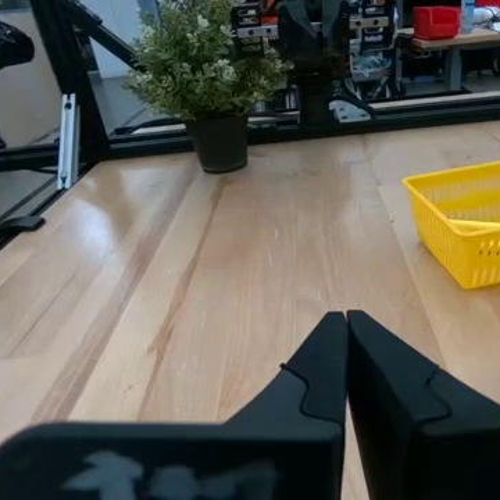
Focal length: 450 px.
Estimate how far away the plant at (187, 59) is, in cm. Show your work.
Real size ≈ 16.6 cm
Endpoints: (138, 59), (278, 59)
Apparent size = 278 − 138 = 140 px
Distance = focal length × real size ÷ apparent size = 450 × 16.6 ÷ 140 = 53.4 cm
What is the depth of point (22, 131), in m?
3.636
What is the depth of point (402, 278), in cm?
36.3
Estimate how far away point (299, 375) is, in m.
0.071
